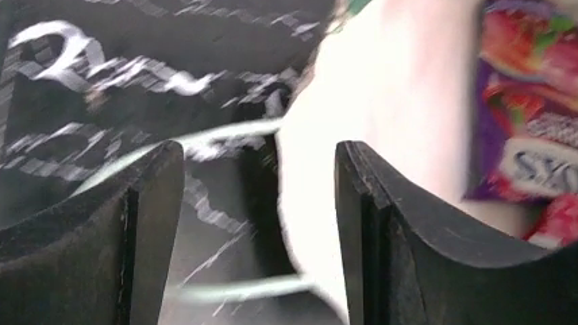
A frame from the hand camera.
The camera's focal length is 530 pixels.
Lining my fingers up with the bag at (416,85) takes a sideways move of 8.8 cm right.
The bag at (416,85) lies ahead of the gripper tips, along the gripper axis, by 12.4 cm.
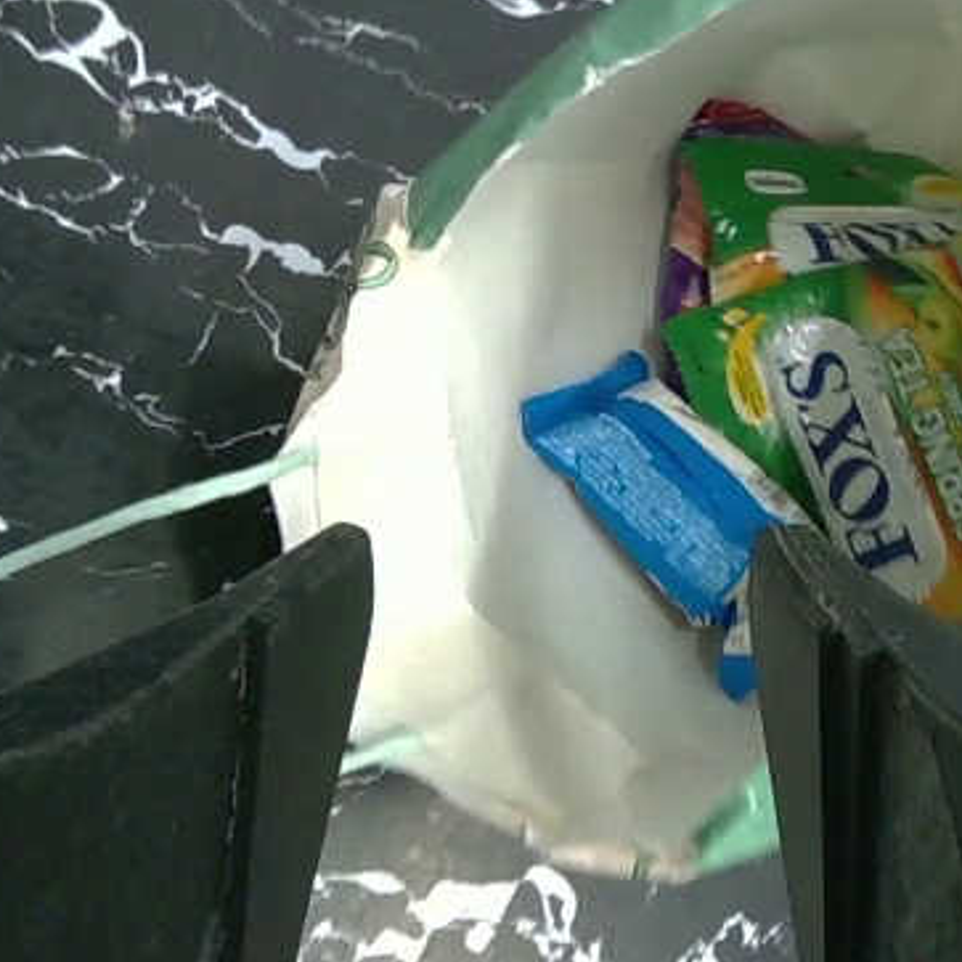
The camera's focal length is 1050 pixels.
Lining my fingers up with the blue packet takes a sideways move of 2.1 cm right.
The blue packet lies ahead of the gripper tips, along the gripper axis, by 9.3 cm.
